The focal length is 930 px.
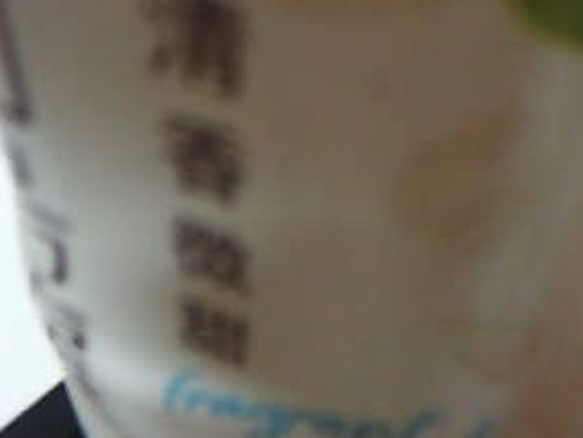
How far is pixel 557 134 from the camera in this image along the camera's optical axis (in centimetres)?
5.3

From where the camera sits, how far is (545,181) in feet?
0.179

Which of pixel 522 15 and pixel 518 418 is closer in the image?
pixel 522 15

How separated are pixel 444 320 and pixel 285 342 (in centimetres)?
1.0

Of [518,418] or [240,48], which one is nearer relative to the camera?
[240,48]

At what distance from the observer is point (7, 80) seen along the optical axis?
52mm

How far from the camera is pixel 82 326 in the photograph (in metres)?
0.063

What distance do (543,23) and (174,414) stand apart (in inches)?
1.44

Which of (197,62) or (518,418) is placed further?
(518,418)

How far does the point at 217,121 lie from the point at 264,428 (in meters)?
0.024

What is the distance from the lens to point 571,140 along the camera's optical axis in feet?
0.176

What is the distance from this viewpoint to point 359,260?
5.4cm

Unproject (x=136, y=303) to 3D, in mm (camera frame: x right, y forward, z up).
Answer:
(-10, 59, -5)

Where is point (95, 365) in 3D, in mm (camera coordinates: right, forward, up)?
(-14, 67, -10)

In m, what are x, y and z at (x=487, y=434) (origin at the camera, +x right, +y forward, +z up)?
(0.015, 0.070, -0.016)

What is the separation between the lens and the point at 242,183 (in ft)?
0.168

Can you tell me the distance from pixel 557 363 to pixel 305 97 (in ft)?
0.111

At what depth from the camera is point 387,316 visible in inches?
2.25

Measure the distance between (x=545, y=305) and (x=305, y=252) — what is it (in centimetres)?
2.0

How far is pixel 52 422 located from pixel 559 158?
0.064 metres

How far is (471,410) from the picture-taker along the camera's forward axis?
0.218ft
